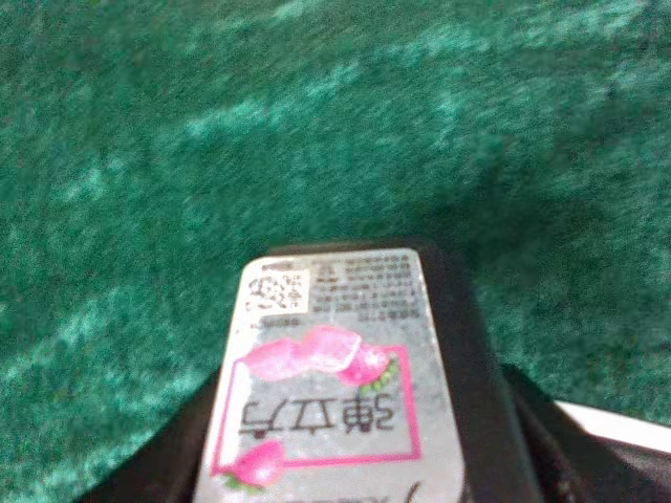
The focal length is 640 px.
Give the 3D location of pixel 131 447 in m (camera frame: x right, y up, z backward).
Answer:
(-0.096, -0.095, -0.305)

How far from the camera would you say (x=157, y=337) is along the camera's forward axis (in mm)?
285

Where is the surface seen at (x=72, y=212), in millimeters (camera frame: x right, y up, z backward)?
(-107, 15, -262)

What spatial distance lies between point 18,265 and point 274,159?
115 mm

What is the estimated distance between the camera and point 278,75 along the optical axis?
25.2cm

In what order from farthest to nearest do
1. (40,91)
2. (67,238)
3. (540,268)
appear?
(540,268) → (67,238) → (40,91)

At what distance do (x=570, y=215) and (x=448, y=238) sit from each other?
55mm

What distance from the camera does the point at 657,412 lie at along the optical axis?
1.075 feet

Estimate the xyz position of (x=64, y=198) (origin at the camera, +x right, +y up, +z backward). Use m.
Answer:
(-0.109, 0.020, -0.260)

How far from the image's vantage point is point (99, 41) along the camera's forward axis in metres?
0.24

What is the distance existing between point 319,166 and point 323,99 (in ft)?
0.09

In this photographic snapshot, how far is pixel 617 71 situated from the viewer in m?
0.26

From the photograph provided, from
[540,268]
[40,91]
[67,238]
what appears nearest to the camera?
[40,91]

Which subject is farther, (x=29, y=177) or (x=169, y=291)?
(x=169, y=291)

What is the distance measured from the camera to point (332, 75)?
25.4 centimetres

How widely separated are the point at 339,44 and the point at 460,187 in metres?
0.08

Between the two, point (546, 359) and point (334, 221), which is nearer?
point (334, 221)

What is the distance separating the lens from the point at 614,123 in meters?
0.27

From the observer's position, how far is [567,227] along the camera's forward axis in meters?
0.29

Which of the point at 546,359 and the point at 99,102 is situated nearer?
the point at 99,102

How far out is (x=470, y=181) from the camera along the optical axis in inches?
10.82

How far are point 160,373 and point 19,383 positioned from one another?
0.06 meters

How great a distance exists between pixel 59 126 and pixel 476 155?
169 millimetres
